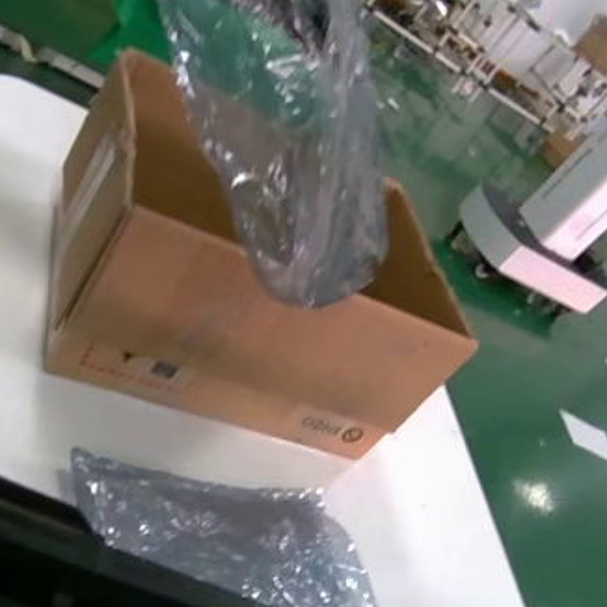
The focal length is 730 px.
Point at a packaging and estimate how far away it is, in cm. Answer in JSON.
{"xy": [155, 278], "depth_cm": 50.5}
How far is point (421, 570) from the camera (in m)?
0.64
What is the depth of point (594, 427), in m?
2.95
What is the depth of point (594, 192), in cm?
298.3
